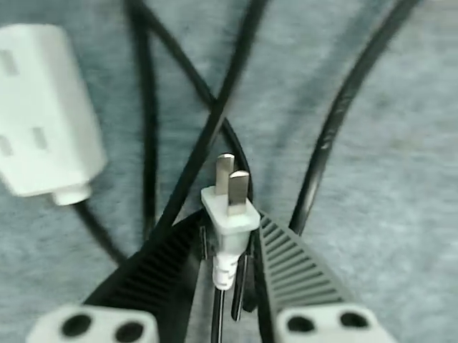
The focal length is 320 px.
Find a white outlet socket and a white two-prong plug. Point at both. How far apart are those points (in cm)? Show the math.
White outlet socket: at (43, 108), depth: about 9.3 cm
White two-prong plug: at (229, 208), depth: about 10.7 cm
Offset in the image plane: about 6.1 cm
Depth offset = 10.7 - 9.3 = 1.4 cm
Straight-line distance = sqrt(offset in the image plane^2 + depth offset^2) = sqrt(6.1^2 + 1.4^2) = 6.3 cm
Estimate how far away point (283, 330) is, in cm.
7.2
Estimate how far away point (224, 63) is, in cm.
10.5
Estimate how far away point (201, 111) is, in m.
0.111
